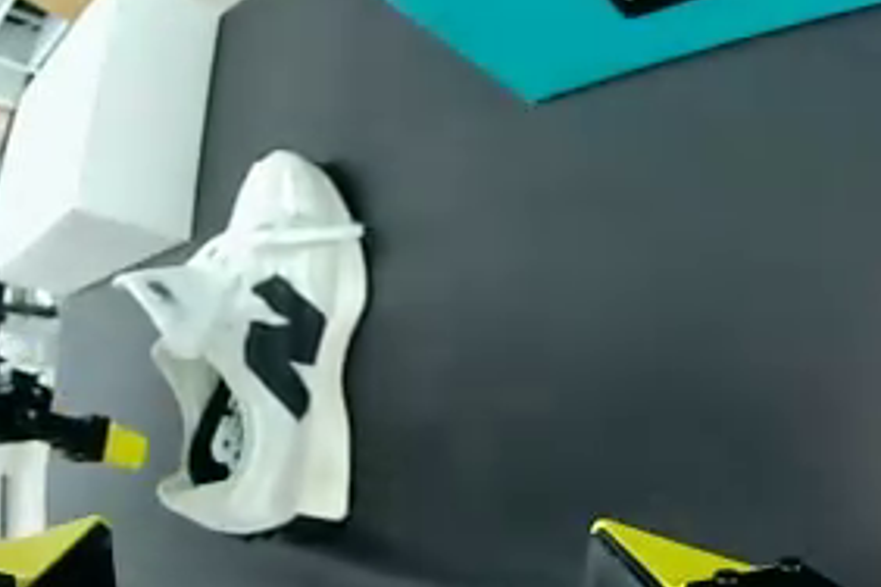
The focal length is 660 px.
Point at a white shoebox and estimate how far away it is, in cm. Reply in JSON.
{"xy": [95, 188], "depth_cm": 60.7}
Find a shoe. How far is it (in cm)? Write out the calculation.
Pixel: (257, 313)
Edges: (154, 359), (355, 328)
Size in pixels = √((355 − 154)² + (359 − 328)²) = 203 px
Physical size ≈ 14.4 cm
Depth = focal length × physical size ÷ size in pixels = 660 × 14.4 ÷ 203 = 46.8 cm
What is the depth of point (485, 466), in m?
0.38
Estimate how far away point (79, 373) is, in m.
0.86
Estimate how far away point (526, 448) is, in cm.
36.0
